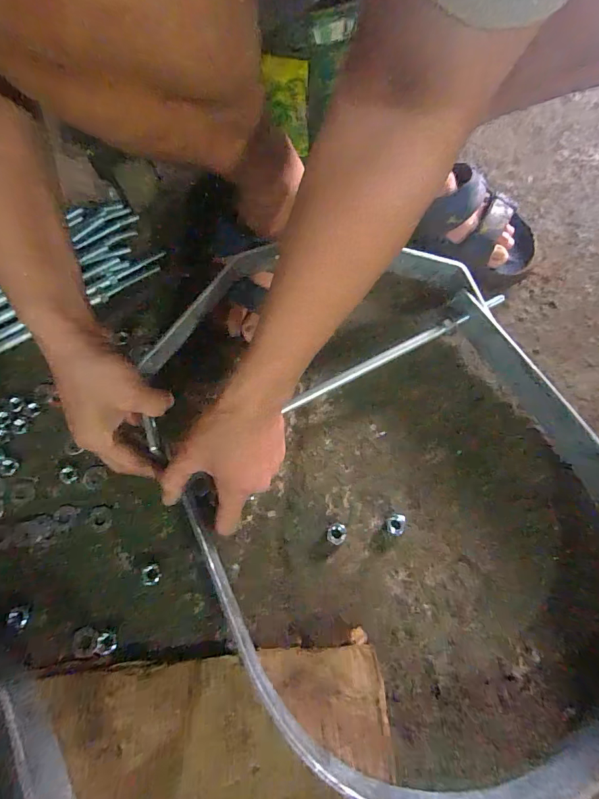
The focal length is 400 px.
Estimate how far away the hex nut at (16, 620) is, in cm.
37.9
